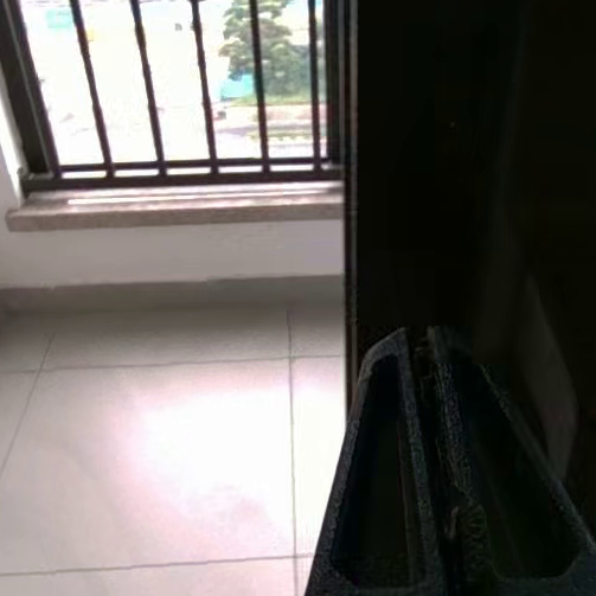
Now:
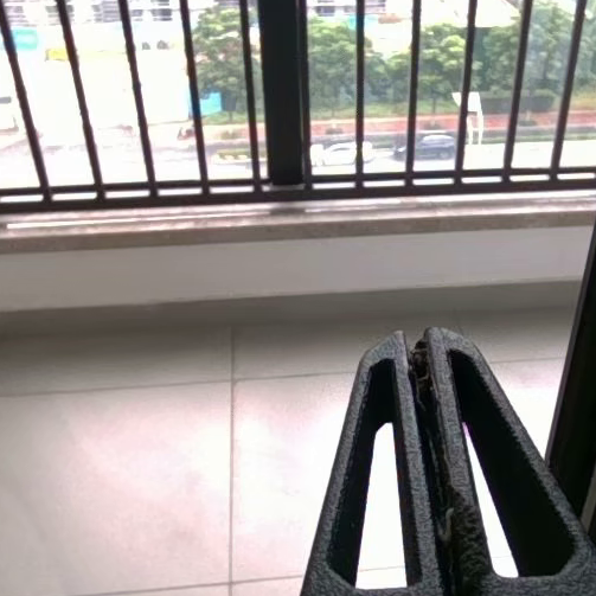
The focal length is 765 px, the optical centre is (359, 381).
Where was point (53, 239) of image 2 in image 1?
[115, 215]
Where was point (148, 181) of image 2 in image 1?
[209, 159]
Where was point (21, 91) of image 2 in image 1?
[90, 72]
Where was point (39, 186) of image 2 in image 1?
[103, 163]
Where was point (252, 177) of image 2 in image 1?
[313, 156]
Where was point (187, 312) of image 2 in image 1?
[244, 290]
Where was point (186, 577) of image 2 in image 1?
[251, 549]
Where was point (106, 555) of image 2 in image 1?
[171, 525]
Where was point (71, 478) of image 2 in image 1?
[135, 450]
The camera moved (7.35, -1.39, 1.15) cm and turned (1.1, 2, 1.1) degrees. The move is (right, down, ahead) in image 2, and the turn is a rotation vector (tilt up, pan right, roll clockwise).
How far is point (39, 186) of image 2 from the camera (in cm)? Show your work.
Match in image 1: (103, 163)
Lens distortion: small
With the camera's turn undone = (103, 163) rotated by (-1.1, -2, -1.1) degrees = (70, 181)
Disparity in x = 70 - 39 = 31 px
Pixels from centre = 70 - 359 = -289 px
Depth = (focal length · move right - pixels from centre · move ahead) / disparity = (765 · 7.35 - (-289) · 1.15) / 31 = (5622.75 - (-332.35)) / 31 = 5955.1 / 31 = 192.1 cm
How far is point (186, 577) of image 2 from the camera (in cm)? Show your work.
Match in image 1: (251, 549)
Lens distortion: small
With the camera's turn undone = (251, 549) rotated by (-1.1, -2, -1.1) degrees = (227, 568)
Disparity in x = 227 - 186 = 41 px
Pixels from centre = 227 - 359 = -132 px
Depth = (focal length · move right - pixels from centre · move ahead) / disparity = (765 · 7.35 - (-132) · 1.15) / 41 = (5622.75 - (-151.8)) / 41 = 5774.55 / 41 = 140.8 cm
